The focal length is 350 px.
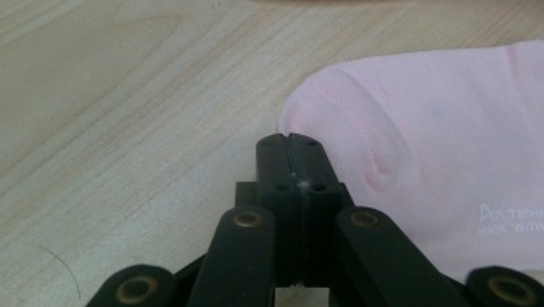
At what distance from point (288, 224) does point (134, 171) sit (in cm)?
5.8

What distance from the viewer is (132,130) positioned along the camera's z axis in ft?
0.369

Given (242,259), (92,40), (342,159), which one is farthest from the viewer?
(92,40)

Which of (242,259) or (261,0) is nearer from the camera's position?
(242,259)

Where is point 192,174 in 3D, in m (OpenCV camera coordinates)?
(-0.026, 0.007, 0.111)

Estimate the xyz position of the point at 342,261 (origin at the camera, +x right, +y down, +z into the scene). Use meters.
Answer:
(0.014, 0.022, 0.072)

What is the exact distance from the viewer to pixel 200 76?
12.0cm

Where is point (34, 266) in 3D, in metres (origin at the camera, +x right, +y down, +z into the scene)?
(-0.070, 0.033, 0.099)

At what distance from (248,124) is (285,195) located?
0.046 meters

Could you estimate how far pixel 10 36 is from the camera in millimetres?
115

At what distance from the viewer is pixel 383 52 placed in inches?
5.16

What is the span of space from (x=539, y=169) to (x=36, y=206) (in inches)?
6.53

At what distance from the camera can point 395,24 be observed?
0.135 meters

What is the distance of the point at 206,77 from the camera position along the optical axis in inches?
4.74

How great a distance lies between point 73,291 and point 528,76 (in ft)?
0.564

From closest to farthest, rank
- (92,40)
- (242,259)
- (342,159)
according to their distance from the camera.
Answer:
(242,259) < (342,159) < (92,40)

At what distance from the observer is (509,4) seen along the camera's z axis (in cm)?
14.3

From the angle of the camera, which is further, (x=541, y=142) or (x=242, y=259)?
(x=541, y=142)

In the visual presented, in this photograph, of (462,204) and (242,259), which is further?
(462,204)

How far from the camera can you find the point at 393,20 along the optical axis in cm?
13.5

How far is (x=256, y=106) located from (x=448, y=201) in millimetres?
64

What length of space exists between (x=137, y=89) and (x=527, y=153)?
0.136m

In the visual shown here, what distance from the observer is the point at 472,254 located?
0.096m
